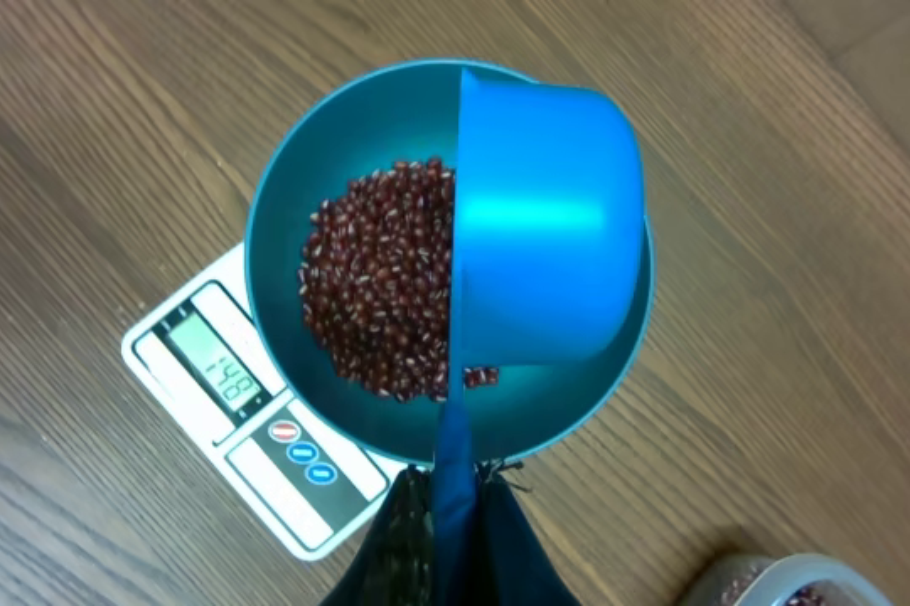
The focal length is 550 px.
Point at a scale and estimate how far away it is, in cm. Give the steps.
Pixel: (309, 480)
Endpoints: (176, 293), (360, 523)
Size in the image = sqrt((360 - 176)^2 + (523 - 293)^2) = 295 px
Actual size ≈ 15.1 cm
Distance from the camera = focal length * actual size / size in the image = 550 * 15.1 / 295 = 28.2 cm
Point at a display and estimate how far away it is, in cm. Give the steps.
Pixel: (196, 342)
Endpoints: (180, 322), (247, 402)
Size in the image = sqrt((247 - 180)^2 + (402 - 322)^2) = 104 px
Actual size ≈ 5.3 cm
Distance from the camera = focal length * actual size / size in the image = 550 * 5.3 / 104 = 28.0 cm
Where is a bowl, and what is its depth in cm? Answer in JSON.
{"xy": [383, 120], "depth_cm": 25.0}
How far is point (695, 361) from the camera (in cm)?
34.6
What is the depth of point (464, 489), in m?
0.079
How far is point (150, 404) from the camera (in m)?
0.286
